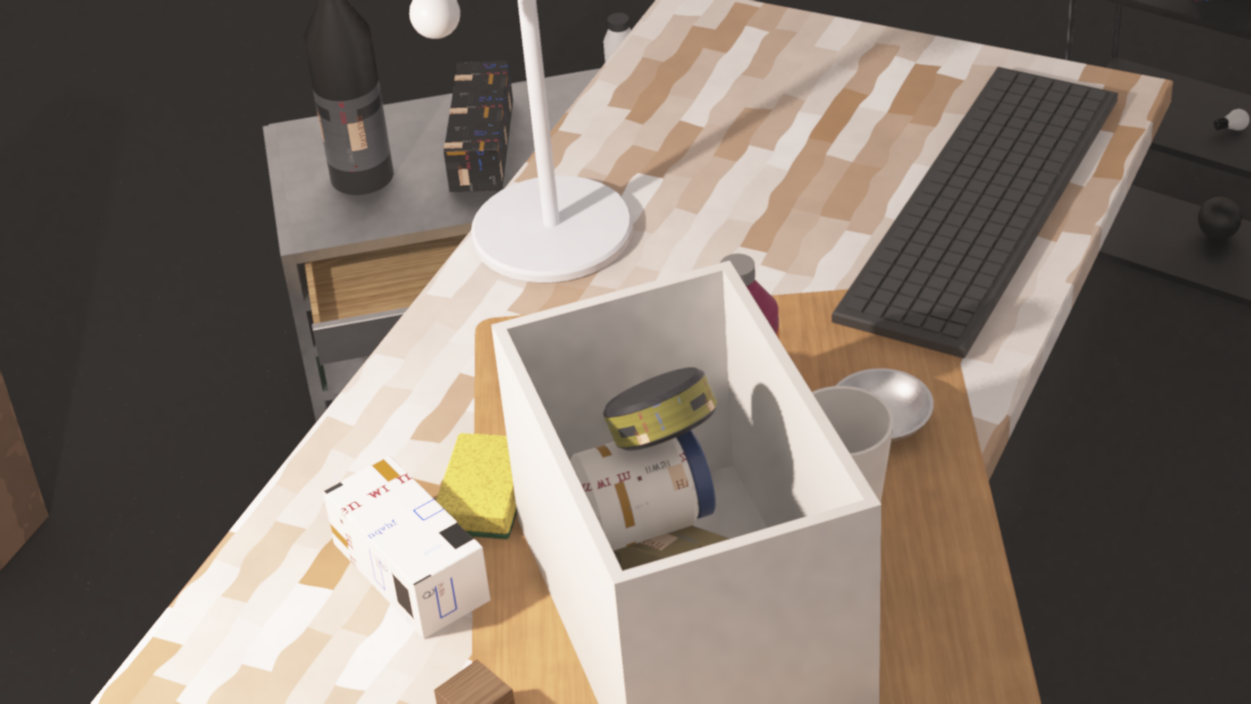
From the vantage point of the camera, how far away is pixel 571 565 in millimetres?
1719

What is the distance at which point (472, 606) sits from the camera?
185.0cm

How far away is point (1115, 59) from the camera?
139.24 inches

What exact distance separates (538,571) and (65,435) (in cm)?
170.6

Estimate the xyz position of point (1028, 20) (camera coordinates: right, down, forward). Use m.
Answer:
(0.723, -0.596, 4.076)

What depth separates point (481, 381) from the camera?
6.779ft

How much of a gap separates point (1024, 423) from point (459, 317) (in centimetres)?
136.9

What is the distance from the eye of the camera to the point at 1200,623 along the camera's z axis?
2978mm

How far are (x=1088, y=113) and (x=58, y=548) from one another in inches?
65.50

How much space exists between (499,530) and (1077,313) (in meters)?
1.76

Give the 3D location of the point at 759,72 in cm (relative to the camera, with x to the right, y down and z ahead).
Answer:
(14.3, -29.7, 241.1)

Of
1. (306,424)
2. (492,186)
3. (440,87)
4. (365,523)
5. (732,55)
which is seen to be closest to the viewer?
(365,523)

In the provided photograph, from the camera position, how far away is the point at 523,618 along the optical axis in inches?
72.58

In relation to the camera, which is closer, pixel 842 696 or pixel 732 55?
pixel 842 696

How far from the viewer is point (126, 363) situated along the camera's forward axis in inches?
138.70

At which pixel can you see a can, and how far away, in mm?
(659, 408), 1716 mm

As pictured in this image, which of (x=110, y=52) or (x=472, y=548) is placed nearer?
(x=472, y=548)

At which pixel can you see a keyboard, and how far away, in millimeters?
[976, 213], 2177 millimeters

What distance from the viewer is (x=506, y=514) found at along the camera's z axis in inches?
74.68
